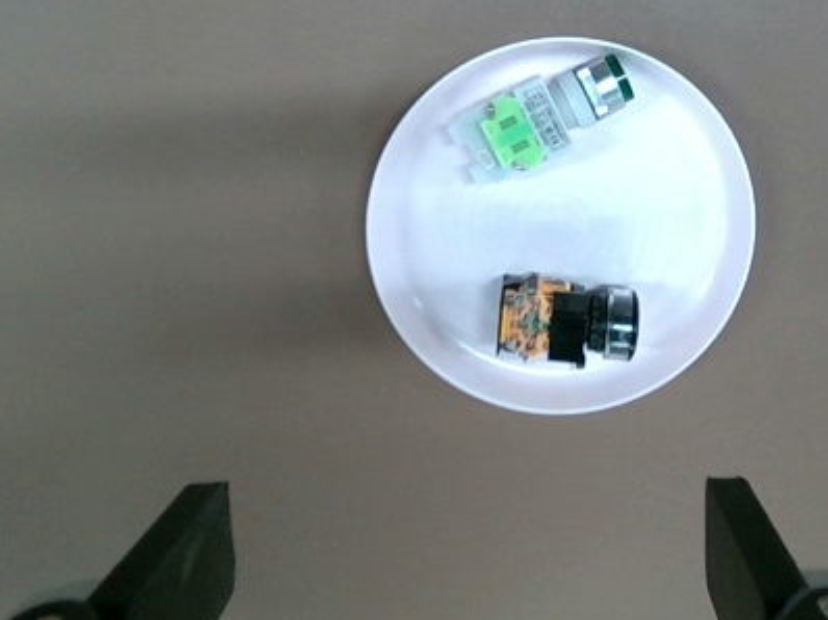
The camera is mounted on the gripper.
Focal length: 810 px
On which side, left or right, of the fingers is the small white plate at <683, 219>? right
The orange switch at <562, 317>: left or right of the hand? right
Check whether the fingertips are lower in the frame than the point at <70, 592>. no
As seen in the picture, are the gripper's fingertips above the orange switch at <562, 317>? no
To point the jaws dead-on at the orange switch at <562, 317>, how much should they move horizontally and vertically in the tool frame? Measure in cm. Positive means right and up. 3.3, -2.0
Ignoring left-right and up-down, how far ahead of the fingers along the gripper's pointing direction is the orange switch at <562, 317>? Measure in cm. 21.6
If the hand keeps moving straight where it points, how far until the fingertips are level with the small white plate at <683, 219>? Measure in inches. 9.4
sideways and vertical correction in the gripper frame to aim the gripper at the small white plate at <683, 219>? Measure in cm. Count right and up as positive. 9.4, 2.3
